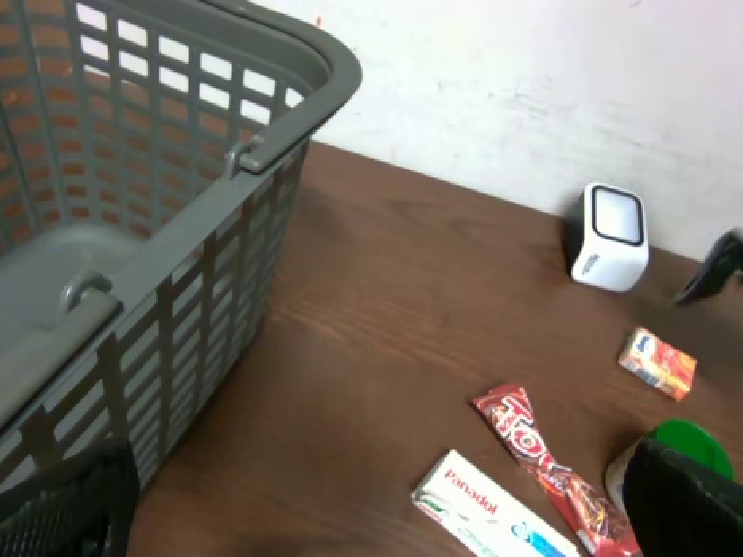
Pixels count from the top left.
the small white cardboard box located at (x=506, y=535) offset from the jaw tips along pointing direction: 7.9 inches.
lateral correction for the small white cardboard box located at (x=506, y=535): Right.
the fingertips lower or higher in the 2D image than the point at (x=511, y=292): Lower.
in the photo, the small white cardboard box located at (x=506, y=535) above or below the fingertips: Below.
